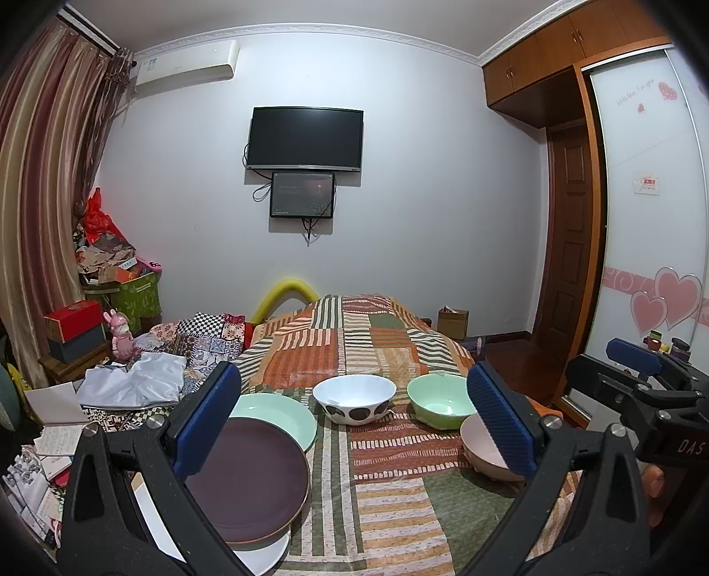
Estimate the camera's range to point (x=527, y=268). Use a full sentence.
The distance between the lens and point (x=527, y=268) is 2.12 meters.
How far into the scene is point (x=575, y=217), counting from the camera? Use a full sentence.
The camera depth at point (x=575, y=217) is 1.62 meters.
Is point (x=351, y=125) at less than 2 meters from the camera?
yes
